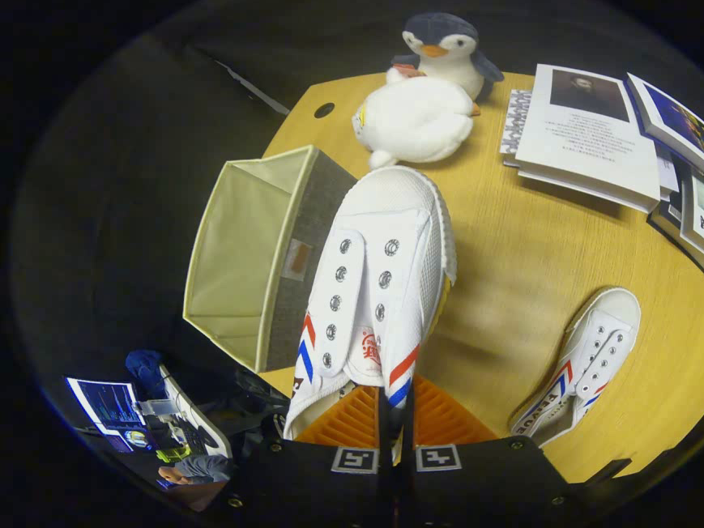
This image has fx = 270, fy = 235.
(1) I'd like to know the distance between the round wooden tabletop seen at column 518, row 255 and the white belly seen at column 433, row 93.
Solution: approx. 264 mm
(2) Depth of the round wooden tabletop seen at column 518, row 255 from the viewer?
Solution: approx. 280 mm
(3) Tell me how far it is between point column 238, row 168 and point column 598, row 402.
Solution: approx. 649 mm
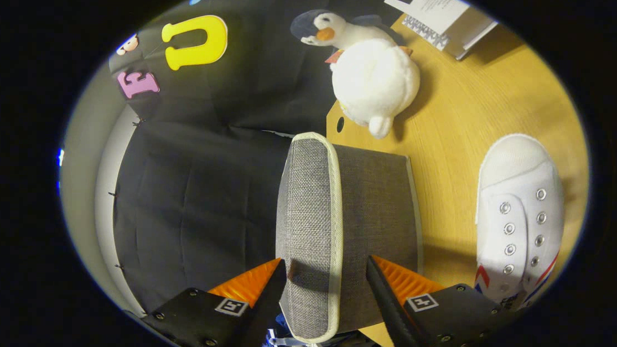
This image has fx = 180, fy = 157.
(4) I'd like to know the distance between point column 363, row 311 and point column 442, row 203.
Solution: approx. 169 mm
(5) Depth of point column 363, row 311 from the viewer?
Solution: approx. 126 mm
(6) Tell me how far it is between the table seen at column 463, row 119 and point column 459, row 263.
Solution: approx. 192 mm
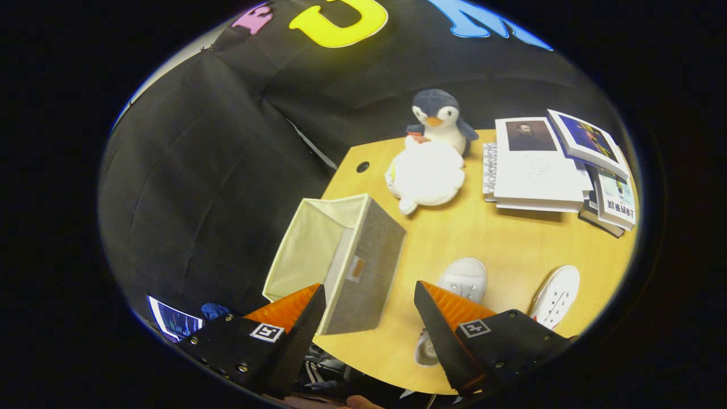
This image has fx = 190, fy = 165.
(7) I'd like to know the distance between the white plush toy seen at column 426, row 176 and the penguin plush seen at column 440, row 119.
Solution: approx. 142 mm
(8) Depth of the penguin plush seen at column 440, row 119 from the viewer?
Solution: approx. 314 mm
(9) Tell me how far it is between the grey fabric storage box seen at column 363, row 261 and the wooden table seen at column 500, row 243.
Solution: approx. 254 mm
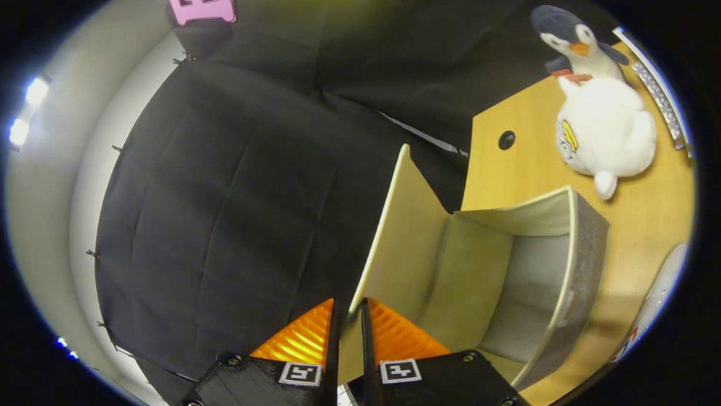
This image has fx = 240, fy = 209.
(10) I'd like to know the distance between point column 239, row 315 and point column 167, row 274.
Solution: approx. 370 mm
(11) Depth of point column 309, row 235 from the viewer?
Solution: approx. 879 mm
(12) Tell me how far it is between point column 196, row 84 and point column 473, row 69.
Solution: approx. 1200 mm
